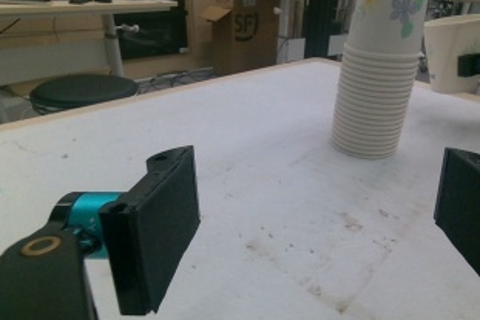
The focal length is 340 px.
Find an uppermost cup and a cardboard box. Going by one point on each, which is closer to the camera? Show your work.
Uppermost cup: at (386, 31), depth ≈ 28.5 cm
Cardboard box: at (244, 23), depth ≈ 254.8 cm
Comparison: 28.5 < 254.8
Closer: uppermost cup
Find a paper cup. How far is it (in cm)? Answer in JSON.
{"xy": [456, 34], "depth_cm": 37.8}
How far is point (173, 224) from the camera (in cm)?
8.6
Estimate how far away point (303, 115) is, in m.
0.434
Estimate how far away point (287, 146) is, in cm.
35.1
